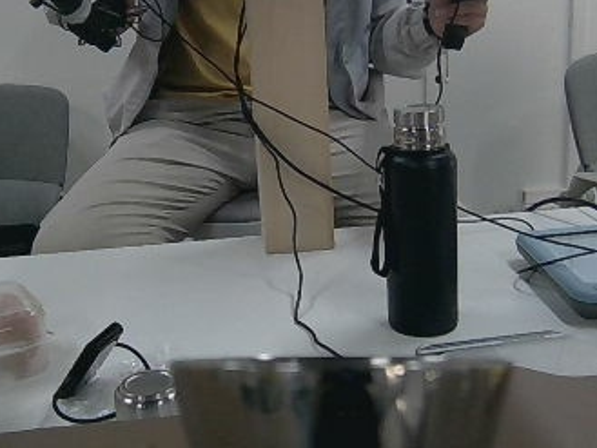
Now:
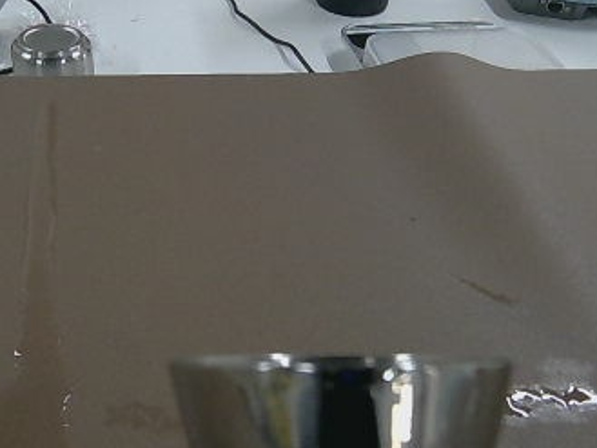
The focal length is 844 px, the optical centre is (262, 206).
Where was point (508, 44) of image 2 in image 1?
[576, 351]
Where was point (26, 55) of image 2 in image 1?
[127, 400]
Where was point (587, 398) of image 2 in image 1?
out of view
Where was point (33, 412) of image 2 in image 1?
out of view
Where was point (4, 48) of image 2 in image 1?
[108, 395]
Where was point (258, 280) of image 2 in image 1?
out of view
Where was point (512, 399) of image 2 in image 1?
out of view
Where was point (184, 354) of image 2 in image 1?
out of view
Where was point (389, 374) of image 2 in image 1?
on the gripper
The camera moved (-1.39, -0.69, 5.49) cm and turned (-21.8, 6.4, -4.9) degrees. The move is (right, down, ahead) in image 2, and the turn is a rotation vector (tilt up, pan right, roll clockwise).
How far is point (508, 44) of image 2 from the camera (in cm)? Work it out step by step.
In image 1: (576, 351)
Lens distortion: small
Without the rotation = (576, 351) rotated by (21.8, -6.4, 4.9) degrees = (473, 48)
Parallax in x = 473 - 508 = -35 px
Pixels from centre = 473 - 262 = 211 px
Depth = (focal length * move right - pixels from centre * move ahead) / parallax = (844 * (-1.39) - 211 * 5.49) / (-35) = (-1173.16 - 1158.39) / (-35) = -2331.55 / (-35) = 66.6 cm
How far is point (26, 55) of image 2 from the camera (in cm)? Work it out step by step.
In image 1: (127, 400)
Lens distortion: small
Without the rotation = (127, 400) rotated by (21.8, -6.4, 4.9) degrees = (27, 59)
Parallax in y = 59 - 55 = 4 px, too small to triangulate
Depth by eye ~ 58.9 cm
